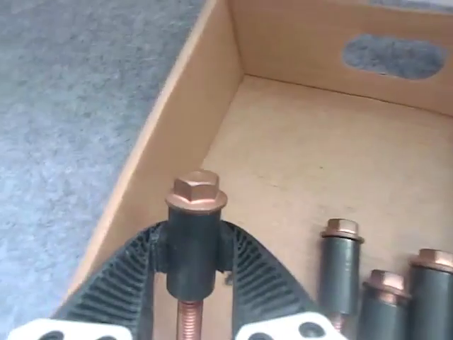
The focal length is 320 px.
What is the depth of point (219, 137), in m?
0.217
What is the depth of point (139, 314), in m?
0.081
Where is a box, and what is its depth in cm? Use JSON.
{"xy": [310, 138], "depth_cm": 20.5}
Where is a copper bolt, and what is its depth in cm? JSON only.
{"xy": [195, 194], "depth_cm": 10.6}
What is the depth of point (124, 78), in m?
0.255
